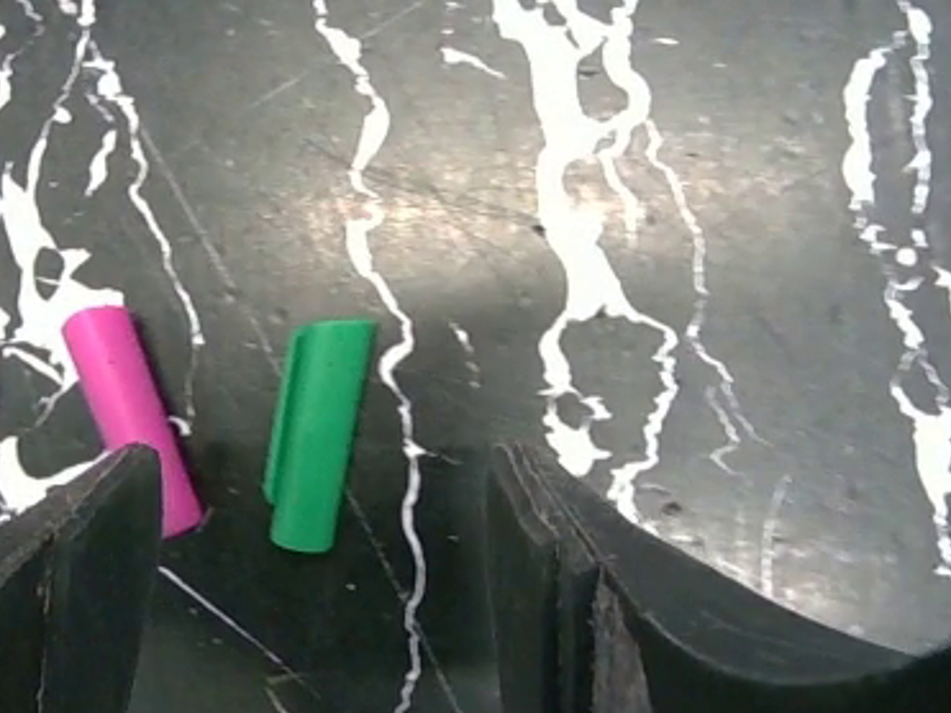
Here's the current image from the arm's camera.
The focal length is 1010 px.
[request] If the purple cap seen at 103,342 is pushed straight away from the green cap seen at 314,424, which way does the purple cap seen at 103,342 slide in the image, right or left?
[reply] left
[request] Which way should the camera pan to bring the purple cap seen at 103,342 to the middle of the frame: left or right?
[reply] left
